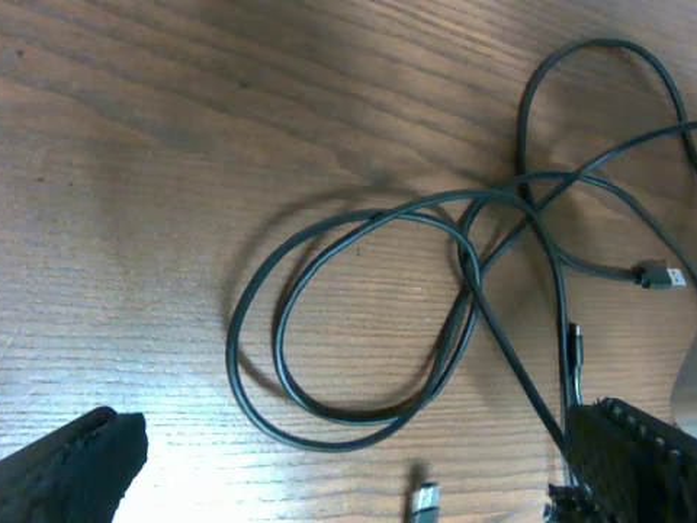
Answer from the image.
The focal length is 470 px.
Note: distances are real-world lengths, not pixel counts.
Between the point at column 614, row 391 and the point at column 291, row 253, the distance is 23 centimetres.
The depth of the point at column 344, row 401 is 23 centimetres.
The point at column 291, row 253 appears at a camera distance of 22 centimetres.
